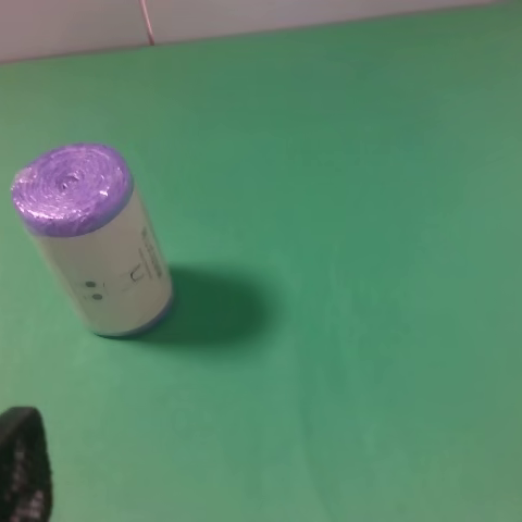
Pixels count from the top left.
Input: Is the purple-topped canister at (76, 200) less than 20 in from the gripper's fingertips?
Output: Yes
